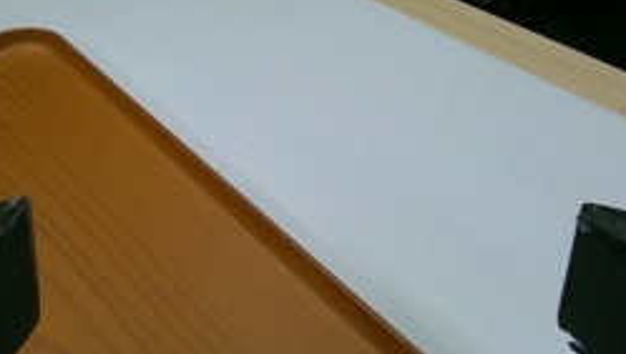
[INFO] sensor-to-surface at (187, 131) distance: 32.1 centimetres.
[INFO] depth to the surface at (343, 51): 39.7 centimetres.
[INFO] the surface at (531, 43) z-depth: 46.8 centimetres.
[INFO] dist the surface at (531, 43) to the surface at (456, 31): 6.0 centimetres.
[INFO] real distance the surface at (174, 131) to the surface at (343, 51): 14.3 centimetres.
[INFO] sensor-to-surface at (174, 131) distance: 32.1 centimetres.
